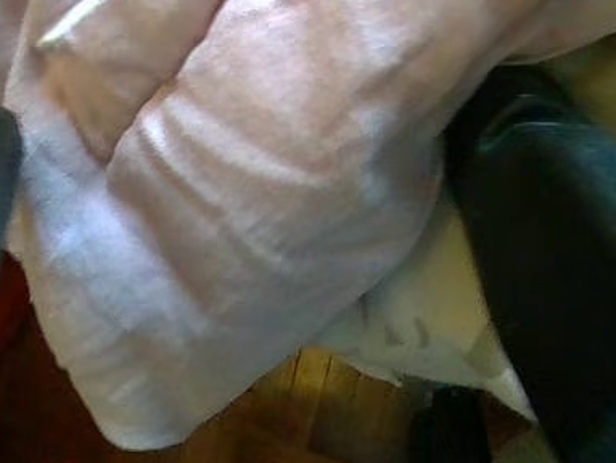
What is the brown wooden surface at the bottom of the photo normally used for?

Walking on

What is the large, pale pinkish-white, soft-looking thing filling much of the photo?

A piece of fabric

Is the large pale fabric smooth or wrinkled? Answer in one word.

Wrinkled

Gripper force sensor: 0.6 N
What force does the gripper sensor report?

0.6 N

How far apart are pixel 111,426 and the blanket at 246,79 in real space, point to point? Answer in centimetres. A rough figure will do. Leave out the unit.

6

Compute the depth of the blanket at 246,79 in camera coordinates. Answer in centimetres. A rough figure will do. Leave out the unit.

8

